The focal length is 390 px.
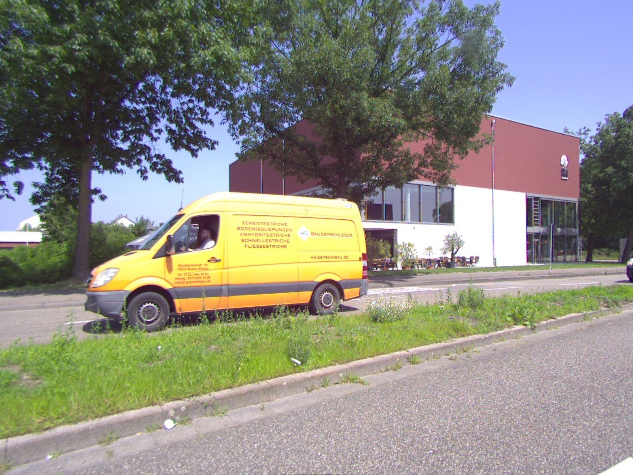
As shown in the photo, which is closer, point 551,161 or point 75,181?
point 75,181

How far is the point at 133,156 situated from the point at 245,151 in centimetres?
576

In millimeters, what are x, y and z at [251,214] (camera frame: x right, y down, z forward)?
(-1363, -459, 8096)

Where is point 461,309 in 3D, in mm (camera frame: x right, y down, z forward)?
(2573, 1237, 6910)

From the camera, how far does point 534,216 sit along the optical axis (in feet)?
138

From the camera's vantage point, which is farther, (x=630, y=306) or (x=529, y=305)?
(x=630, y=306)

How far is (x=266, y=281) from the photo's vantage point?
7.97 m

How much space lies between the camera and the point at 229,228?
7.81m

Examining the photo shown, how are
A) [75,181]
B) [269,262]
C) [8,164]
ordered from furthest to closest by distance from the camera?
[75,181], [8,164], [269,262]

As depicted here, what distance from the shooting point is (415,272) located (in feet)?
69.6

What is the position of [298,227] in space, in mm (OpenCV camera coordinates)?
(-389, -219, 8439)

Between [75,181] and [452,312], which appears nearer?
[452,312]

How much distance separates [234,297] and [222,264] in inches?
25.8

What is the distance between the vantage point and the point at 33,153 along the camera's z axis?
45.1 feet

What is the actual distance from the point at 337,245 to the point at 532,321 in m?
4.10

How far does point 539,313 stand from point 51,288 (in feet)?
47.4

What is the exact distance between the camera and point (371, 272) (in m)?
9.30

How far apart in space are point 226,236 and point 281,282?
1.54 metres

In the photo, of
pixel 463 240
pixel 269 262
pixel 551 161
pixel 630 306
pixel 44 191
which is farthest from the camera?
pixel 551 161

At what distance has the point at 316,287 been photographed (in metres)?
8.55

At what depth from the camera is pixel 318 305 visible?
9.62 meters

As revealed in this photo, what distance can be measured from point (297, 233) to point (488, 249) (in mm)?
34404

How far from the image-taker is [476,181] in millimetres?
37508
